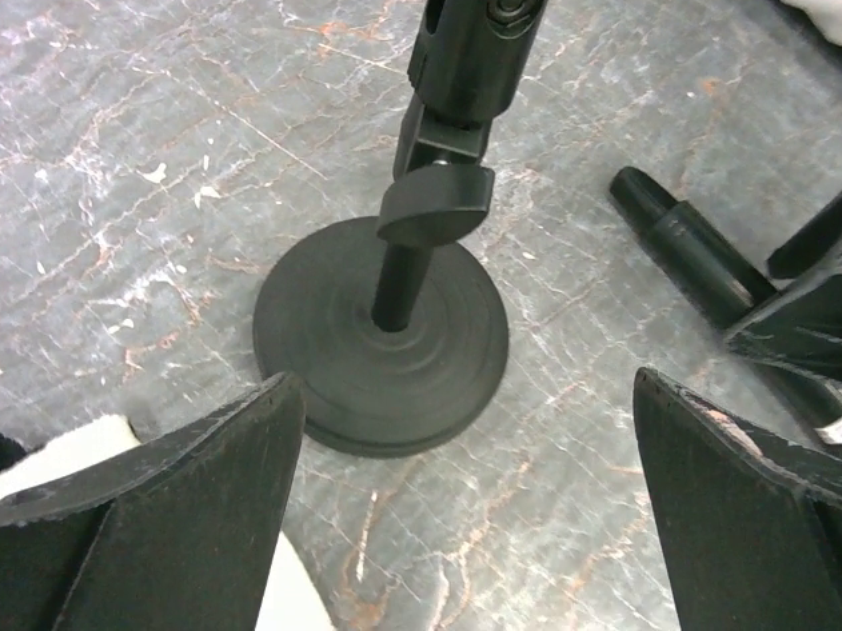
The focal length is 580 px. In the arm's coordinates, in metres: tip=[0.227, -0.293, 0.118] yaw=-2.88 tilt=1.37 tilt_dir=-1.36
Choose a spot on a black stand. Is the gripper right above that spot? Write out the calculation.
Black stand: at (392, 344)
Going straight down, the gripper lands at: (407, 471)
Error right in the image ≈ -0.012 m
Error up in the image ≈ 0.047 m
Image right, in the arm's axes = (cos(yaw), sin(yaw)) = (cos(-2.88), sin(-2.88)) = (-0.966, -0.259)
Image up, in the arm's axes = (-sin(yaw), cos(yaw)) = (0.259, -0.966)
Move = error right · image right + error up · image up = -0.012 · (-0.966, -0.259) + 0.047 · (0.259, -0.966) = (0.024, -0.042) m
New position = tip + move = (0.227, -0.293) + (0.024, -0.042) = (0.251, -0.335) m
Distance to move = √(0.024² + (-0.042)²) = 0.048 m
Lined up (within 0.02 m)? 0.048 ≥ 0.02, so no
